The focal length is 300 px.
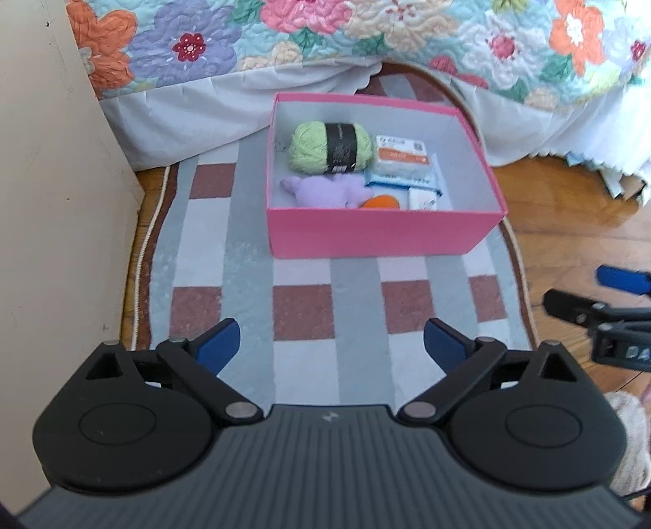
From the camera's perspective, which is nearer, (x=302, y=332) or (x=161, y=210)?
(x=302, y=332)

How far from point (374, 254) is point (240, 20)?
39.3 centimetres

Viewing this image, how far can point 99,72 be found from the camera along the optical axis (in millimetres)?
260

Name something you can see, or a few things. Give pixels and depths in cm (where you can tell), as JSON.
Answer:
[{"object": "white-and-orange packet", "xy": [401, 156], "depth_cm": 42.2}, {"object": "tall beige panel", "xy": [60, 203]}, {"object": "blue wipes pack", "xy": [401, 183], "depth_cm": 44.4}, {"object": "purple plush toy", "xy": [325, 191], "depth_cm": 40.0}, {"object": "pink box", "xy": [383, 231], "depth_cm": 34.1}, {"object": "checked rug", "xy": [204, 252], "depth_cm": 37.8}]

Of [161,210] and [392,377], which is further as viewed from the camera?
[161,210]

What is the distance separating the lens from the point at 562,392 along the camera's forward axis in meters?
0.055

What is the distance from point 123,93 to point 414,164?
44.1 centimetres

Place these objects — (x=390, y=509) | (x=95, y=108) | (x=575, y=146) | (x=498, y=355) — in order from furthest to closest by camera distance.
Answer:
(x=575, y=146), (x=95, y=108), (x=498, y=355), (x=390, y=509)

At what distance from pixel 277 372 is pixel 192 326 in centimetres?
11.6

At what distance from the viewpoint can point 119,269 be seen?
32.6 cm

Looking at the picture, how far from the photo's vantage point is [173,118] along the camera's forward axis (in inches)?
15.08

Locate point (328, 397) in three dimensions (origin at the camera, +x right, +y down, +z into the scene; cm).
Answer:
(0.1, 16.4, 31.4)

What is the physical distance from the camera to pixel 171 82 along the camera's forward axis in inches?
13.58

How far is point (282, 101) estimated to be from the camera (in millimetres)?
389

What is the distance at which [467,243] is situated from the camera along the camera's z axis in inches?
15.33

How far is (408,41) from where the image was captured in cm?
36.4

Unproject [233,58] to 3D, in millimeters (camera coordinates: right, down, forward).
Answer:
(-141, -288, 372)

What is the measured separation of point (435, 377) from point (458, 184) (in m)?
0.287
